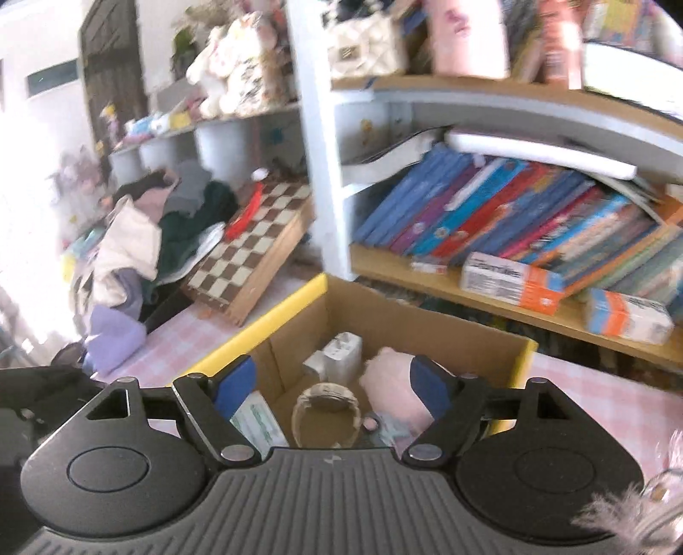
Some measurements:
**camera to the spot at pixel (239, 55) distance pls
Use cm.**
About 39.2 cm.

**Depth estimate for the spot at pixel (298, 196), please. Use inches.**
About 21.5 in.

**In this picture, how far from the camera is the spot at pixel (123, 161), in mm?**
About 1110 mm.

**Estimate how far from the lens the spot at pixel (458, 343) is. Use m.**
About 0.285 m.

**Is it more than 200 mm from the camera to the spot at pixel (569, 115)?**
Yes.

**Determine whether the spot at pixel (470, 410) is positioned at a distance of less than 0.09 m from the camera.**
Yes.

